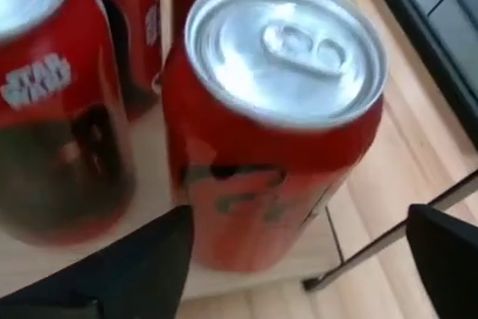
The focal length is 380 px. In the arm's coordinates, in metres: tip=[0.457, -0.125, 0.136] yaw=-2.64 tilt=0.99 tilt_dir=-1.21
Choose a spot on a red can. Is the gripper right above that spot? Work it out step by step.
Red can: pixel (279, 116)
Where the gripper would land: (241, 318)
Gap right in the image ≈ -0.015 m, after correcting for the viewing angle (in raw pixels, the point is right of the landing spot)
Gap up in the image ≈ 0.013 m
Image right, in the arm's axes = (cos(yaw), sin(yaw)) = (cos(-2.64), sin(-2.64)) = (-0.877, -0.481)
Image up, in the arm's axes = (-sin(yaw), cos(yaw)) = (0.481, -0.877)
Move = gap right × image right + gap up × image up = -0.015 × (-0.877, -0.481) + 0.013 × (0.481, -0.877) = (0.019, -0.004) m
New position = tip + move = (0.457, -0.125) + (0.019, -0.004) = (0.476, -0.129) m
Length of the move = √(0.019² + (-0.004)²) = 0.019 m
Lined up (within 0.02 m)? 0.019 < 0.02, so yes
